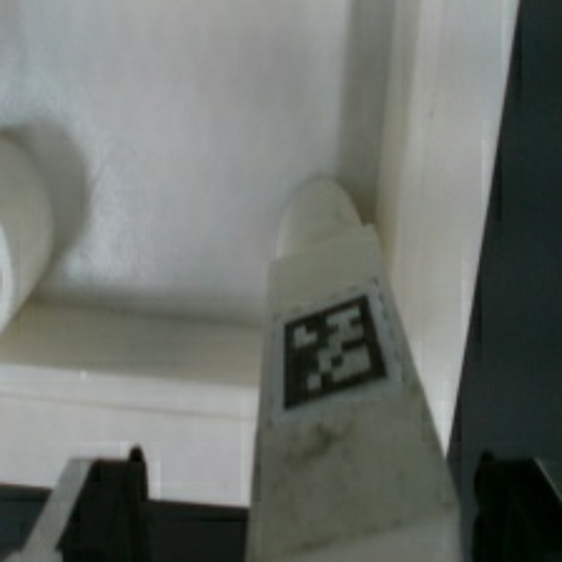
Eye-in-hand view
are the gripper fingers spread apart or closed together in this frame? spread apart
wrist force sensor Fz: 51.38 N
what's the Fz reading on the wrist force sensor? 51.38 N
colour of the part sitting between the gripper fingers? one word White
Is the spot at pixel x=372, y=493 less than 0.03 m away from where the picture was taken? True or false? false
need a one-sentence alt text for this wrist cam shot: A pale part with a black-and-white square marker extends over a corner of a white raised-edge surface, with dark gripper fingers at the bottom of the frame.
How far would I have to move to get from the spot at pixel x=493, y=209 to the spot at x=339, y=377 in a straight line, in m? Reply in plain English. The vector from the spot at pixel x=493, y=209 to the spot at x=339, y=377 has a length of 0.102 m.
